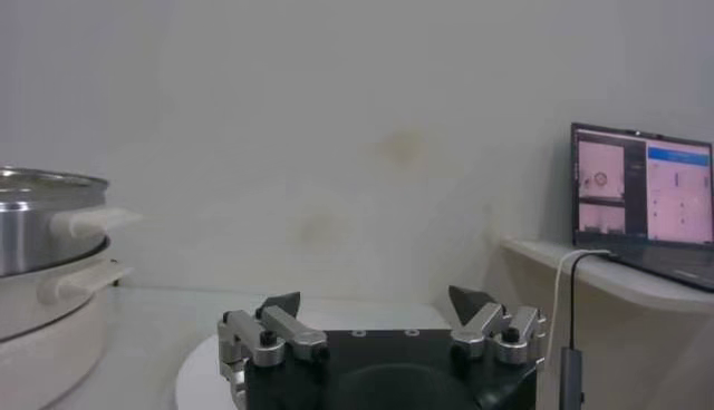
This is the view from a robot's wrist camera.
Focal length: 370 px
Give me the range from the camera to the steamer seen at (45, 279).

About 33.2 cm

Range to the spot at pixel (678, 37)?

About 78.6 cm

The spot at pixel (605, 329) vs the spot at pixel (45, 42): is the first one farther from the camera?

Yes

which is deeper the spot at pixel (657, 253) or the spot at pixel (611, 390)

The spot at pixel (611, 390)

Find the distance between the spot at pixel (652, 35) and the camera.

About 77.7 cm

